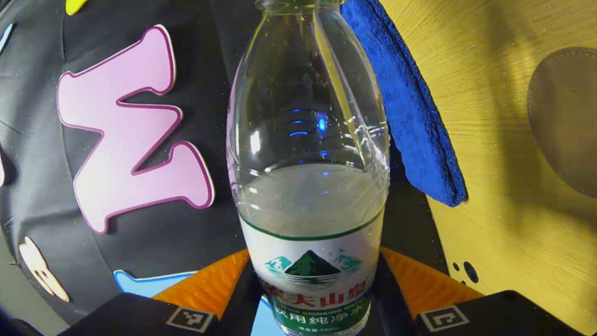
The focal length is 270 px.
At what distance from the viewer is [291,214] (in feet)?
0.299

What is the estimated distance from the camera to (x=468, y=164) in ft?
0.883

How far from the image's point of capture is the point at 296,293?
107mm

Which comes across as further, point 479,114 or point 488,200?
point 488,200

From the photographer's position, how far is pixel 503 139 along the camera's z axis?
0.189m

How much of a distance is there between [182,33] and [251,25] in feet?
0.425

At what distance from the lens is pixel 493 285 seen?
1.028ft

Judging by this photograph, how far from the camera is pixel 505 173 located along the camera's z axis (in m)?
0.207

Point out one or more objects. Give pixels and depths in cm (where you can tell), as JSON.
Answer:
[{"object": "coaster", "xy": [591, 123]}, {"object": "water bottle", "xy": [308, 172]}, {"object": "counter", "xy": [511, 29], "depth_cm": 11.2}]

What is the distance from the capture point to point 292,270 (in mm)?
100

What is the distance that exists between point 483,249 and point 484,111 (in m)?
0.254

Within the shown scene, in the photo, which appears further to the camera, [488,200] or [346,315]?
[488,200]

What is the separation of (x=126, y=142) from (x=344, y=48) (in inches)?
17.38

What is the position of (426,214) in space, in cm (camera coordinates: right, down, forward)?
(23.2, 10.5, 45.2)

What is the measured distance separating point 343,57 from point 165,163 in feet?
1.291

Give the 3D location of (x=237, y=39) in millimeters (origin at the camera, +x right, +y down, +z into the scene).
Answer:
(-106, -241, 396)

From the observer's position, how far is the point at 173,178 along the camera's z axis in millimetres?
400

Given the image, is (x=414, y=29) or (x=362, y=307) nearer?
(x=362, y=307)
